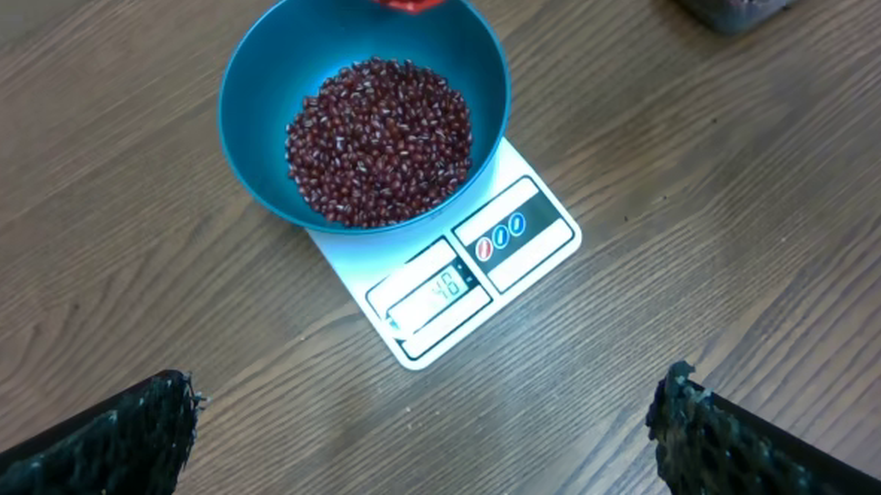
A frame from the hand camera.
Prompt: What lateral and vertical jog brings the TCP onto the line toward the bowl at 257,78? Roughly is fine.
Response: Left: 11 centimeters, up: 2 centimeters

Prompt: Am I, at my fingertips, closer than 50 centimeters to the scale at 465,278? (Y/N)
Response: Y

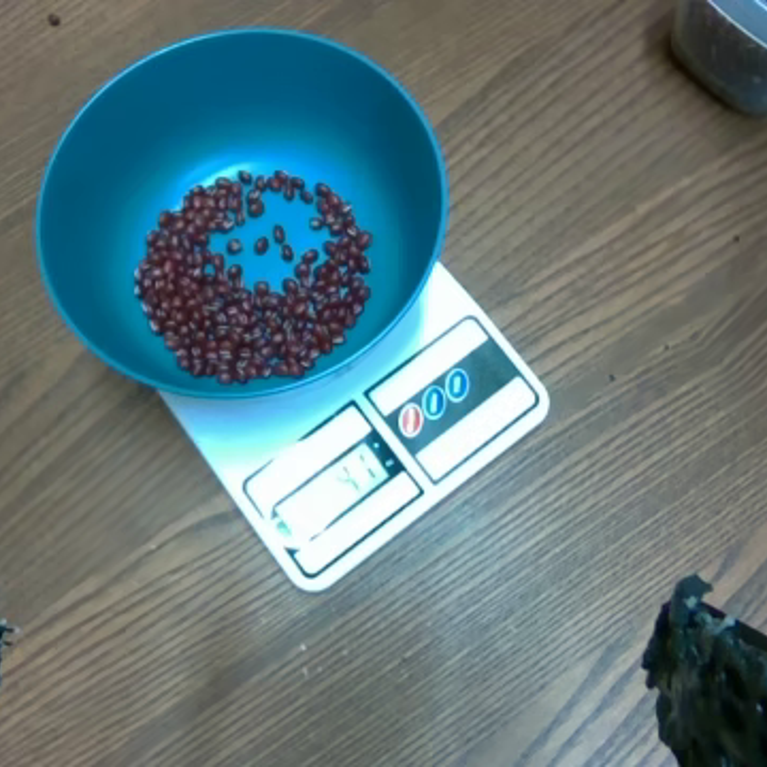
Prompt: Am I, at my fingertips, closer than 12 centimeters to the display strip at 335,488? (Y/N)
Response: N

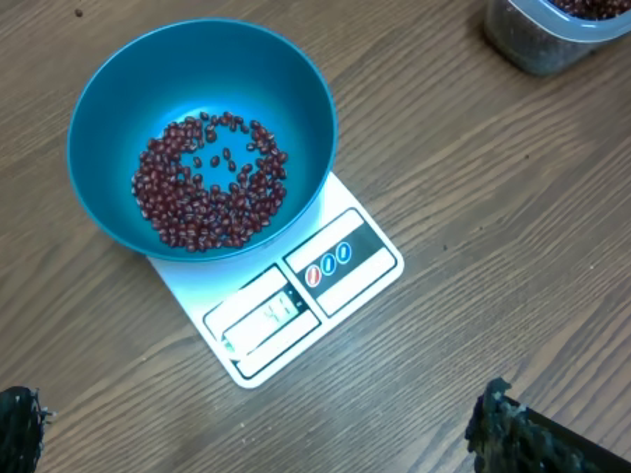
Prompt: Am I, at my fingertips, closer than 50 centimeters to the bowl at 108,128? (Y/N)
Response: Y

